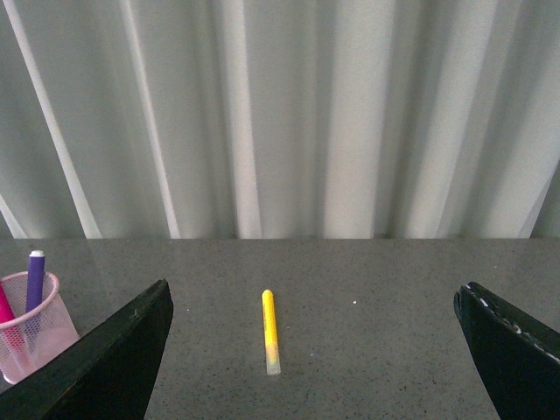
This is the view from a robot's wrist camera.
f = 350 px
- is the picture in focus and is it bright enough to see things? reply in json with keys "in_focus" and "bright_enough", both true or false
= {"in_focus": true, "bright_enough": true}
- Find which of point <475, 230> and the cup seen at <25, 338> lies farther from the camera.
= point <475, 230>
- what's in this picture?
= a yellow stick lies on a dark grey surface between two black gripper fingers, with a pinkish mesh cup holding a couple of colored sticks at the left and a pale curtain behind.
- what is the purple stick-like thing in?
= the pinkish mesh cup
